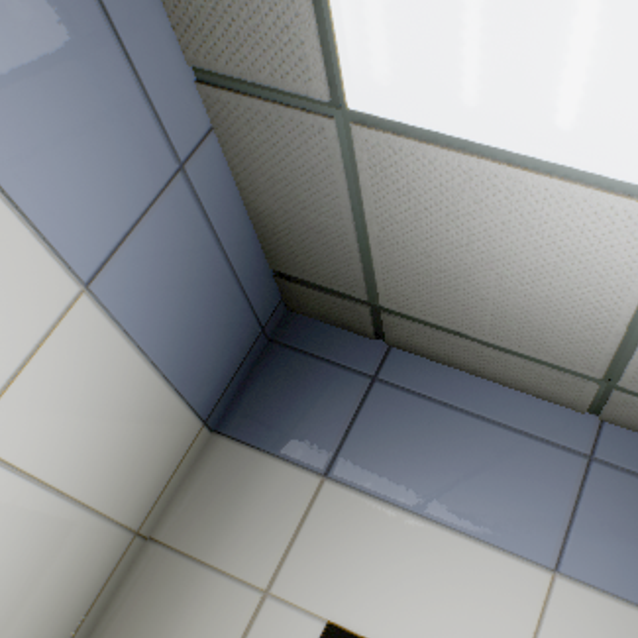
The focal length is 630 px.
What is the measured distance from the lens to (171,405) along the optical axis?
249 cm

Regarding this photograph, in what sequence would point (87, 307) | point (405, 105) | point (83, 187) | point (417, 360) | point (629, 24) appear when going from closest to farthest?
point (629, 24), point (405, 105), point (83, 187), point (87, 307), point (417, 360)

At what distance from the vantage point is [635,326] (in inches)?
76.7

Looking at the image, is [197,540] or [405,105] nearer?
[405,105]

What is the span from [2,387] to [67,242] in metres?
0.41

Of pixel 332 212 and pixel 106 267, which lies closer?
pixel 106 267

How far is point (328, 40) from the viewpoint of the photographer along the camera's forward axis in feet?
5.48

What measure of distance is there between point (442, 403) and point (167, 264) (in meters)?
1.27

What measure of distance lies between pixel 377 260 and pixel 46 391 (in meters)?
1.17

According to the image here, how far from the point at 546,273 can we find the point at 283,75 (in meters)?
0.98

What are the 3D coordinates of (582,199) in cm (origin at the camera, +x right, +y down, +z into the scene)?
(71, -32, 163)

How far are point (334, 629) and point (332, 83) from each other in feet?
6.08

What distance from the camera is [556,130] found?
4.92 feet

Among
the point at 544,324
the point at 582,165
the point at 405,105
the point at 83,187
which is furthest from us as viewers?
the point at 544,324

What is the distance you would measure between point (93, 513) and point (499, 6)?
1988mm

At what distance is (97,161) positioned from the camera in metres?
1.82

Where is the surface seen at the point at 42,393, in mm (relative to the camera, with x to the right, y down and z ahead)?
(-757, 219, 1896)

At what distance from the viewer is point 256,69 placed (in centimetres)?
188

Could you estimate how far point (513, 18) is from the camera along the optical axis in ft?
4.40

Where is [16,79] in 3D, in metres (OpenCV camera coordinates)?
(-0.65, -0.52, 1.56)

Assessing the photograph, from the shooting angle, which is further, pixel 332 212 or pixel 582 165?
pixel 332 212

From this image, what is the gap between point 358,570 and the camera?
7.84 feet

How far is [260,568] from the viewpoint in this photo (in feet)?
8.10
